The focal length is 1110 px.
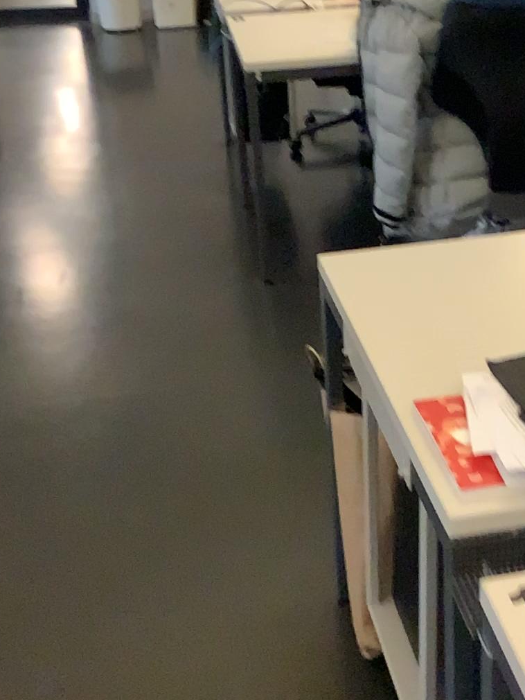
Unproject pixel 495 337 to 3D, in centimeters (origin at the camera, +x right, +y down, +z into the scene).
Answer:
(33, -2, 156)

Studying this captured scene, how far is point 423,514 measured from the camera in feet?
4.71

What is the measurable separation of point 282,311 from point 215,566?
4.05 feet

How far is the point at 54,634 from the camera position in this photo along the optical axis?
86.5 inches

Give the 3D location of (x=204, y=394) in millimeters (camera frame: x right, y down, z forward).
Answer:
(-154, 121, 3015)

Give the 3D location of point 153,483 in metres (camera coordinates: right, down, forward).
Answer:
(-0.26, 0.31, 2.65)

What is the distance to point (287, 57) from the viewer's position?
3488 mm

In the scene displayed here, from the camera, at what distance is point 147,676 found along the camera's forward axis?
2072mm

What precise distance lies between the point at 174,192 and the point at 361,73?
1454 millimetres

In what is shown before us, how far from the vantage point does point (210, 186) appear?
450 cm

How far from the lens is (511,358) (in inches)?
56.6

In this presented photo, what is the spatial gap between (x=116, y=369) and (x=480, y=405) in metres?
1.96

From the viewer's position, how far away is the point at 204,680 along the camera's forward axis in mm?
2047

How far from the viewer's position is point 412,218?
10.7 ft

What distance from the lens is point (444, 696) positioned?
1.47 m
